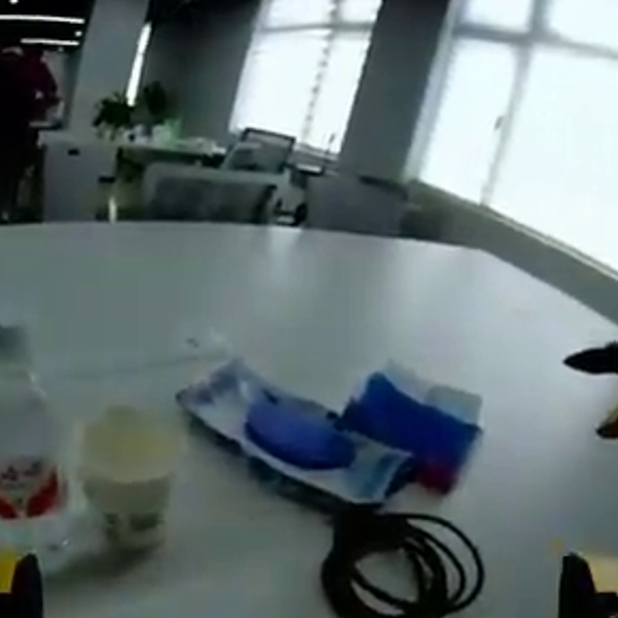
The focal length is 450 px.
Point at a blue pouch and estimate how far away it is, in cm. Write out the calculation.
Position in the image: (412, 416)
Edges: (353, 393), (470, 451)
Apparent span = sqrt((470 - 353)^2 + (451 - 393)^2) = 131 px
True span: about 13.7 cm
Distance = focal length * true span / apparent span = 450 * 13.7 / 131 = 47.1 cm
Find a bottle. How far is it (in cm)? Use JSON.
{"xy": [9, 448], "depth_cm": 18.1}
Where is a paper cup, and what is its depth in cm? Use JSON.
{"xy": [128, 472], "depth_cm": 24.4}
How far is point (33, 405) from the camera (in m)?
0.189
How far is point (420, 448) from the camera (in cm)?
43.9
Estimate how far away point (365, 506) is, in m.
0.358
